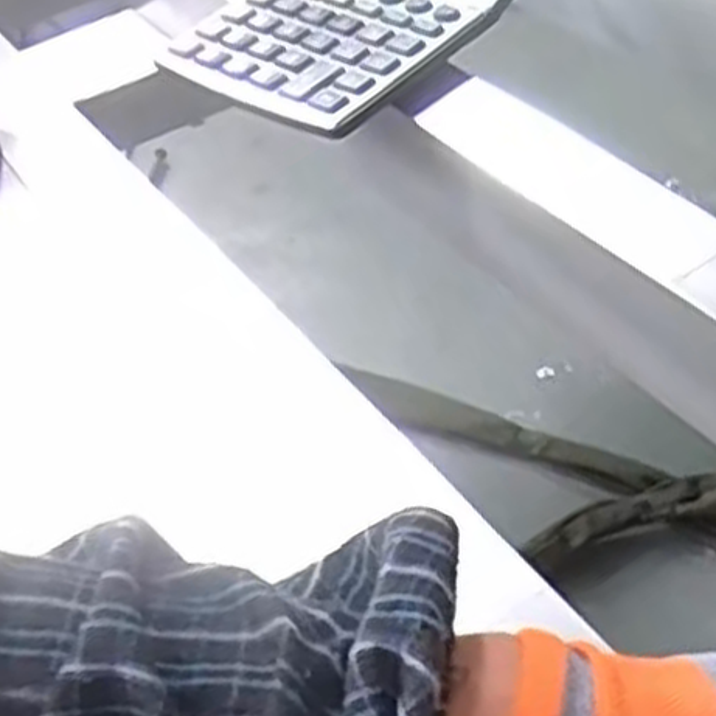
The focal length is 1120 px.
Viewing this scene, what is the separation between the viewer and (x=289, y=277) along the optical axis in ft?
5.622

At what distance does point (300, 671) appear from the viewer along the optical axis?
0.267m

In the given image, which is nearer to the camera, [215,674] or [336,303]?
[215,674]

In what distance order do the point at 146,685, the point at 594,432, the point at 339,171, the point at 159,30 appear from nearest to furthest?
the point at 146,685, the point at 159,30, the point at 594,432, the point at 339,171

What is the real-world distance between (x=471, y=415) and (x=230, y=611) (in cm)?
100.1

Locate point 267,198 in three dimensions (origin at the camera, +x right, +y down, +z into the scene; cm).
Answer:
(-13.4, -24.0, 168.9)

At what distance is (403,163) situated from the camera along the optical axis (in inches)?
60.14

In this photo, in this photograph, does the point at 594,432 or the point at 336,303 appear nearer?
the point at 594,432

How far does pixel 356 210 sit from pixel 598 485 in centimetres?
59.4

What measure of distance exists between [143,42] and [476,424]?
61.8cm

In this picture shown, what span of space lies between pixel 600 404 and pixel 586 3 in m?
0.639

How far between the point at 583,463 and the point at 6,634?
101.4 cm

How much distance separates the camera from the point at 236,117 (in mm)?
1625

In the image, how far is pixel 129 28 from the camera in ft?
2.740

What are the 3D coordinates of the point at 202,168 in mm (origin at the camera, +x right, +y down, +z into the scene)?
(-238, -291, 1737)

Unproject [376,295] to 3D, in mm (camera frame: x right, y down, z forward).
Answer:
(28, -90, 1635)

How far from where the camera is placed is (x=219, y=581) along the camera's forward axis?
1.005 feet

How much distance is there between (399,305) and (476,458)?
1.217 ft

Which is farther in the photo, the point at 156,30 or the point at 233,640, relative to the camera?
the point at 156,30

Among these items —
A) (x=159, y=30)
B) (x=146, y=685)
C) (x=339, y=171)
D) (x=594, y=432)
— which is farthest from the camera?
(x=339, y=171)

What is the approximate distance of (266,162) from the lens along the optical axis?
5.446ft

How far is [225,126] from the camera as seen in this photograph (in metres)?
1.627

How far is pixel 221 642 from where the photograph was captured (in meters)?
0.291
